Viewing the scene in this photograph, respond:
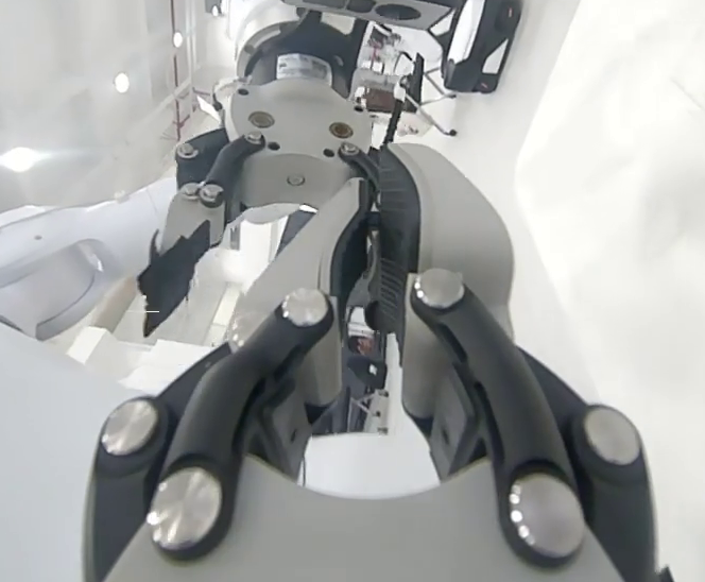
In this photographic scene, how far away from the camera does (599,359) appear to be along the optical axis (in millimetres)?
402

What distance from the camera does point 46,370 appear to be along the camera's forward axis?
1.338ft

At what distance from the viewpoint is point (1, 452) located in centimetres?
36.0

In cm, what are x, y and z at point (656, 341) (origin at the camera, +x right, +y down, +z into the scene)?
(21.2, 3.1, 33.8)

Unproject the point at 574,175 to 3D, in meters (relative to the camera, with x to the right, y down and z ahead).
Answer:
(0.229, -0.119, 0.460)

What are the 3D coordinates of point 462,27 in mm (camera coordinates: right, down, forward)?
(704, -1669, 2669)

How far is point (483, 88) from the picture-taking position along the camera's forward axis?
2.808 m

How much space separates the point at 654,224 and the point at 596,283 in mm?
83

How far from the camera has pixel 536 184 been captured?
1.782ft

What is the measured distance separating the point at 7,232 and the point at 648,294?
58.9 centimetres

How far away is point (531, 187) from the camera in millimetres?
553

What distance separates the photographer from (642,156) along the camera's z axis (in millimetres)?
355

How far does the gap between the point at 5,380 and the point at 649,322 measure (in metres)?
0.470

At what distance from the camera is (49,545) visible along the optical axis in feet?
1.131

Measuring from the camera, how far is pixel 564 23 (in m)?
1.978
